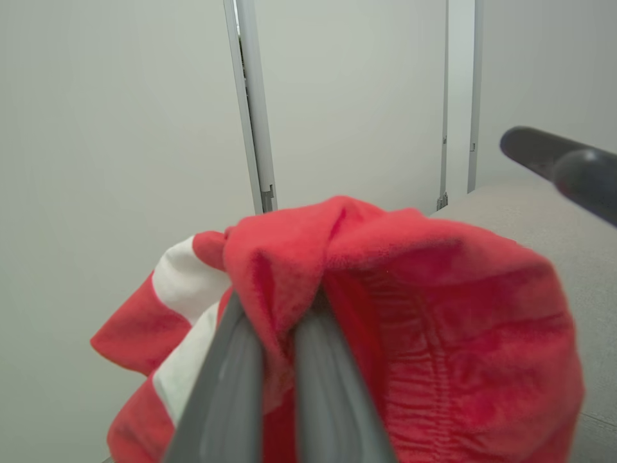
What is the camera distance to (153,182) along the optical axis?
57.2 cm

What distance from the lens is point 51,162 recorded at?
0.449 m

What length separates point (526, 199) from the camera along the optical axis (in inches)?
35.75

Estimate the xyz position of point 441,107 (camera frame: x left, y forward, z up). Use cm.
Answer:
(-59.9, 143.7, 55.8)

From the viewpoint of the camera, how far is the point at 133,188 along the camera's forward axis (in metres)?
0.546

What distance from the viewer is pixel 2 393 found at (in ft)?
1.471

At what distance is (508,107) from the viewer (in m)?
1.247

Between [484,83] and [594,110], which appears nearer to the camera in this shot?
[594,110]

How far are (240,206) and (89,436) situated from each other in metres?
0.542

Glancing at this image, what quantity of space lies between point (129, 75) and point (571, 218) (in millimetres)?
970

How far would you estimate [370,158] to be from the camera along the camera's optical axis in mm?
1093

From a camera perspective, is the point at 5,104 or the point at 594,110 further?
the point at 594,110

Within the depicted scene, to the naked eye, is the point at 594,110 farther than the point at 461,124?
No

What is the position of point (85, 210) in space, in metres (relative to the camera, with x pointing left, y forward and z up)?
(0.371, 0.495, 0.035)

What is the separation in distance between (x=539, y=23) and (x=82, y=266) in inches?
60.21

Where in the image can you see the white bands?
(183, 283)

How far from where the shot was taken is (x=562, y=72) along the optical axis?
1090 mm

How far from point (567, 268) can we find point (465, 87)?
106.9cm
